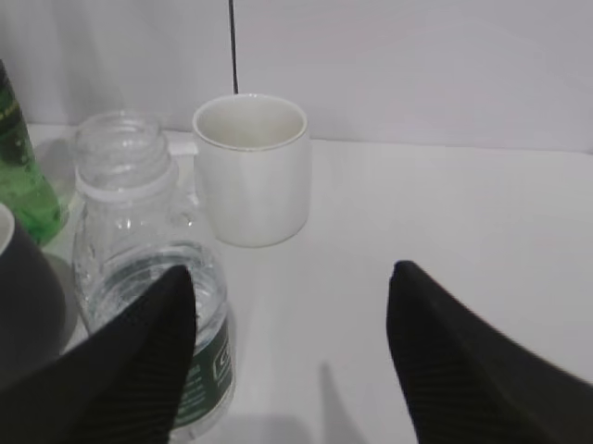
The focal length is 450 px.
Query: depth from camera for the surface at [511, 114]
Result: 42.7 cm.
Query: How do the surface at [58, 250] and the surface at [197, 74] compare, which is closer to the camera?
Result: Going with the surface at [58, 250].
Query: What distance separates the surface at [336, 113] from the camera?
Result: The depth is 44.4 cm.
Query: How far is the surface at [75, 67] from me, looking through this camera?
Result: Roughly 44.2 cm from the viewpoint.
Query: How far from the camera would you say the surface at [154, 100] is?
Result: Close to 45.6 cm.
Query: How far back from the lens is the surface at [467, 30]?
Result: Maybe 38.6 cm.
